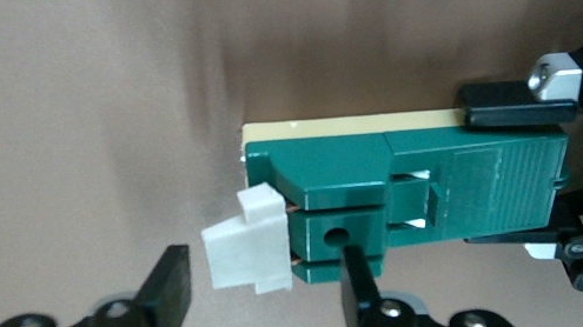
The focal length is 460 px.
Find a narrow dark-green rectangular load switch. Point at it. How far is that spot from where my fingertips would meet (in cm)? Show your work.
Where the fingertips would meet: at (262, 273), depth ≈ 16.4 cm
Narrow dark-green rectangular load switch: at (382, 181), depth ≈ 14.4 cm
Forward = object depth - fingertip depth = 14.4 - 16.4 = -2.0 cm
Right of the fingertips ≈ 3.9 cm
Down from the fingertips ≈ -3.6 cm
Distance = √(forward² + right² + down²) = √((-2.0)² + 3.9² + (-3.6)²) = 5.7 cm
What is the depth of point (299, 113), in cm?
18.1
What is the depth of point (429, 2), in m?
0.167
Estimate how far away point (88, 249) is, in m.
0.199
